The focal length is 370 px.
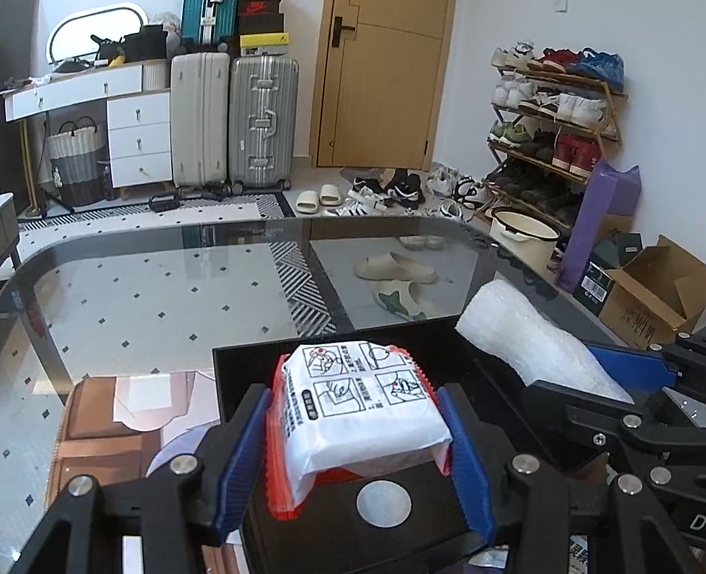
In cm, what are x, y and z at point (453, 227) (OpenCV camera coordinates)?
(16.3, -9.8, 58.4)

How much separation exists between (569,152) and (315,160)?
164.4 centimetres

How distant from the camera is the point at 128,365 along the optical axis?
25.0 cm

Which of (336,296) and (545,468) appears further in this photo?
(336,296)

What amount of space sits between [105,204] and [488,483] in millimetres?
2152

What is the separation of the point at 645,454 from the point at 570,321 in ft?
1.086

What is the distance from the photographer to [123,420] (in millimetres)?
201

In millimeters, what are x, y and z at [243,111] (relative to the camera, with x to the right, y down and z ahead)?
(-545, -875, 1653)

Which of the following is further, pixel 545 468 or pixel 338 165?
pixel 338 165

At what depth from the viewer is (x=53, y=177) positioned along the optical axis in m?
1.530

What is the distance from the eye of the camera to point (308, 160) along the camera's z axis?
7.896 ft

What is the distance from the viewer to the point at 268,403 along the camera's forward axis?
0.111 metres

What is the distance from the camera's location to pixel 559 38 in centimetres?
138.6

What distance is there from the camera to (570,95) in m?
1.201

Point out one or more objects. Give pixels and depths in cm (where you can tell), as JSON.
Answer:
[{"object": "black box", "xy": [359, 533], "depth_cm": 16.0}, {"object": "glass table", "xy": [118, 317]}]

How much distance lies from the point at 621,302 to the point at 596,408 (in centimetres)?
131.4

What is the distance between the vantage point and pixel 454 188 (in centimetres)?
208.1

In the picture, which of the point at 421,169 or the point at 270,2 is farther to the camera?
the point at 421,169
